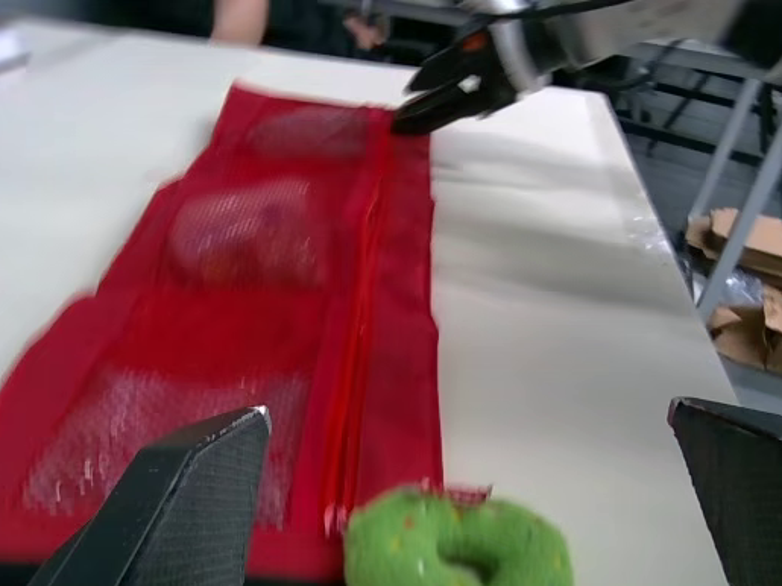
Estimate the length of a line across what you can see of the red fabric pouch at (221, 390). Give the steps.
Physical size ≈ 17.7 cm
Opposite edges: (0, 390), (436, 390)
Size in pixels = 436 − 0 = 436 px
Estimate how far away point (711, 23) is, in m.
0.342
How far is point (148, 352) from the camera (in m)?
0.256
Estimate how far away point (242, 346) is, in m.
0.266
